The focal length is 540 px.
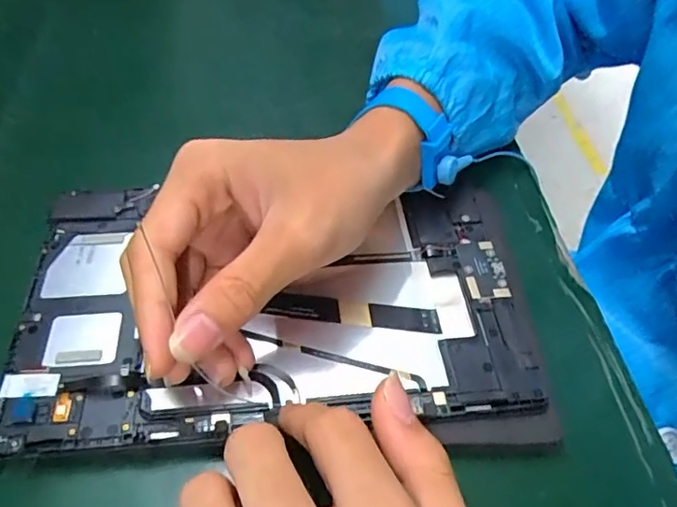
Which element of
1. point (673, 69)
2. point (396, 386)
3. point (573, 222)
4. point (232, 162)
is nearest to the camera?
point (396, 386)

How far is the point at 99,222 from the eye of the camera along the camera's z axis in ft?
0.97

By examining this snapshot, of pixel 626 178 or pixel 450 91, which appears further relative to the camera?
pixel 626 178

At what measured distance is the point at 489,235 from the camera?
1.007 ft

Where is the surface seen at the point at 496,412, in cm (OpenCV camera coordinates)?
(7.0, 7.0, 24.3)

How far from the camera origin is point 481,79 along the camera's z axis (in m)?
0.31

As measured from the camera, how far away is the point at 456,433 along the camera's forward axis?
0.24m

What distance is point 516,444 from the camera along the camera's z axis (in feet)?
0.79

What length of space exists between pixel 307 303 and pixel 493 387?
95mm

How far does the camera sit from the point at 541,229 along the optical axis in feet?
1.09

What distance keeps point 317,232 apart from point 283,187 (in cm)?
2.5

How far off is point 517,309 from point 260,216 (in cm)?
13.9

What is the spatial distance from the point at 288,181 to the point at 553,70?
222 mm

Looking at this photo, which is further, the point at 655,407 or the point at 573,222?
the point at 573,222

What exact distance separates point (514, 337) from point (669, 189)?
14.2cm

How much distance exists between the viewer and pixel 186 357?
210 mm

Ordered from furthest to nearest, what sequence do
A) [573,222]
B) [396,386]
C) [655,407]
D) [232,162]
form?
1. [573,222]
2. [655,407]
3. [232,162]
4. [396,386]

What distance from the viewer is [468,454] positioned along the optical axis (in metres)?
0.24

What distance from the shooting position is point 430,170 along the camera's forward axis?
0.975 feet

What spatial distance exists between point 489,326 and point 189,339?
0.475 ft

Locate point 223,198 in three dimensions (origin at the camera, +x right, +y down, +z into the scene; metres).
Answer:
(-0.049, -0.024, 0.231)

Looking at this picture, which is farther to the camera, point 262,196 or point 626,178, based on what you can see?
point 626,178

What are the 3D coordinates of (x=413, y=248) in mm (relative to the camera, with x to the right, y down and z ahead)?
(41, -3, 297)
